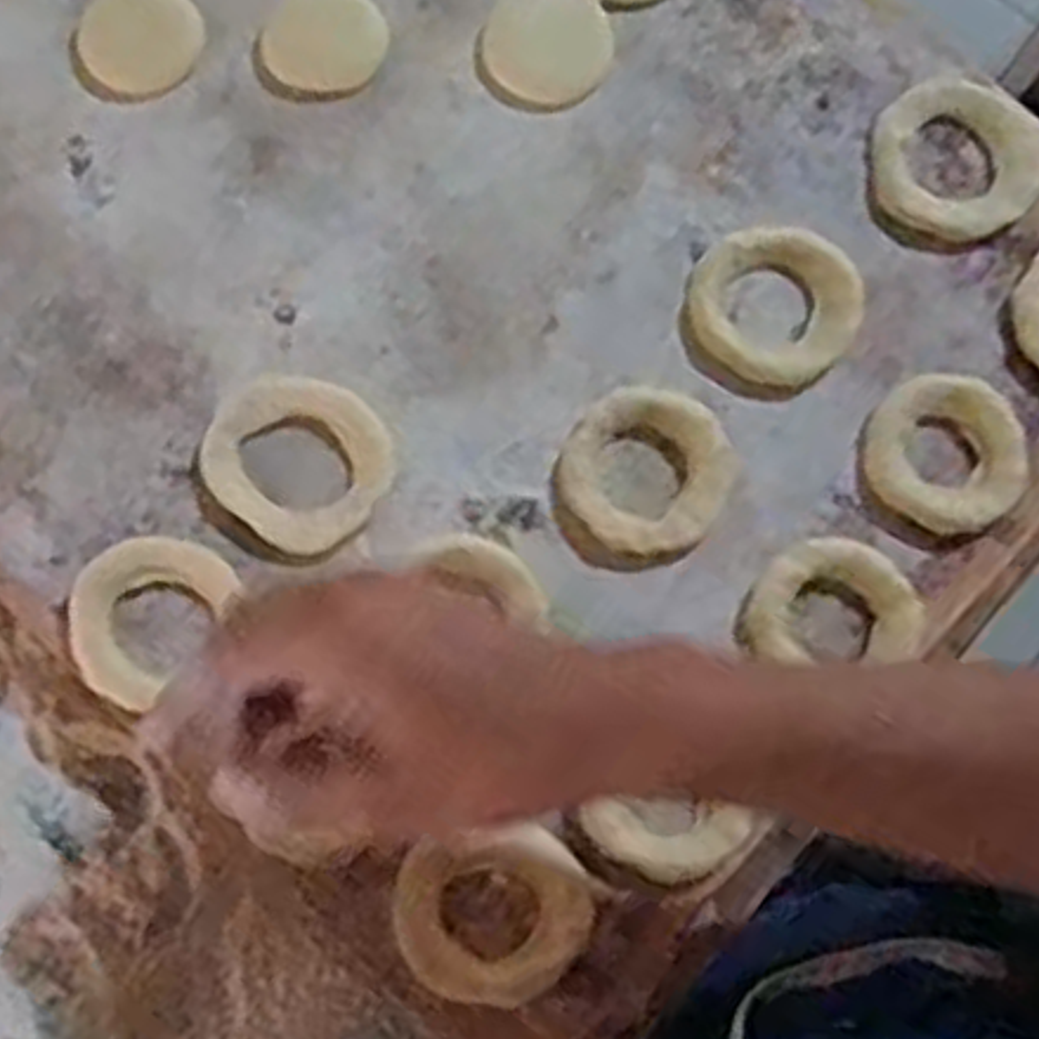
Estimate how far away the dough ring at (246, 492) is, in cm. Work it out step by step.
Edge pixels: (194, 469), (394, 469)
Physical size ≈ 7.3 cm
Size in pixels = 394 - 194 = 200 px
Focal length ≈ 1410 px
Distance from the camera = focal length · physical size / size in pixels = 1410 · 7.3 / 200 = 51.5 cm
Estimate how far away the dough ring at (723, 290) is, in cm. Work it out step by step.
Edge pixels: (681, 312), (864, 312)
Physical size ≈ 6.8 cm
Size in pixels = 864 - 681 = 183 px
Distance from the camera = focal length · physical size / size in pixels = 1410 · 6.8 / 183 = 52.4 cm
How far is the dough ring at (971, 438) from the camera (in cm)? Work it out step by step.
Edge pixels: (857, 459), (1030, 459)
Physical size ≈ 6.3 cm
Size in pixels = 1030 - 857 = 173 px
Distance from the camera = focal length · physical size / size in pixels = 1410 · 6.3 / 173 = 51.3 cm
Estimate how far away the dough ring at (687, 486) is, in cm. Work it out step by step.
Edge pixels: (551, 474), (736, 474)
Physical size ≈ 6.7 cm
Size in pixels = 736 - 551 = 185 px
Distance from the camera = focal length · physical size / size in pixels = 1410 · 6.7 / 185 = 51.1 cm
